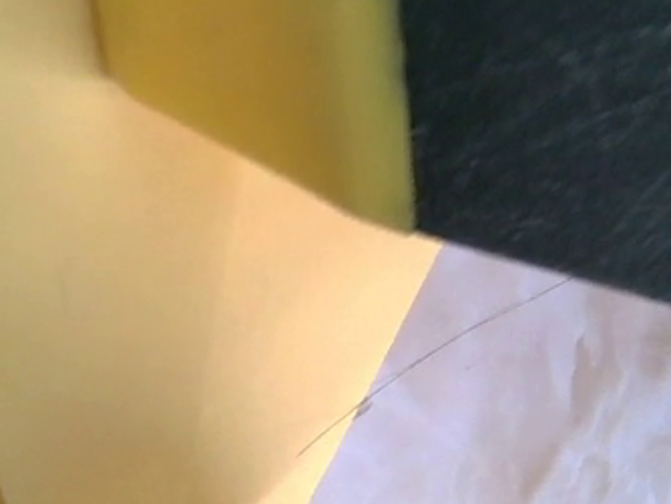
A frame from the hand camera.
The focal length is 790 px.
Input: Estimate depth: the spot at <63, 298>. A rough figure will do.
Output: 82 millimeters
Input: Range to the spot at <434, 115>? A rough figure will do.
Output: 48 millimeters
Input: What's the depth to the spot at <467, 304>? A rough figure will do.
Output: 134 millimeters
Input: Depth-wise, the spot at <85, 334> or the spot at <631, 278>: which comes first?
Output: the spot at <631, 278>
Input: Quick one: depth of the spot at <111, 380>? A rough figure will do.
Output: 87 millimeters
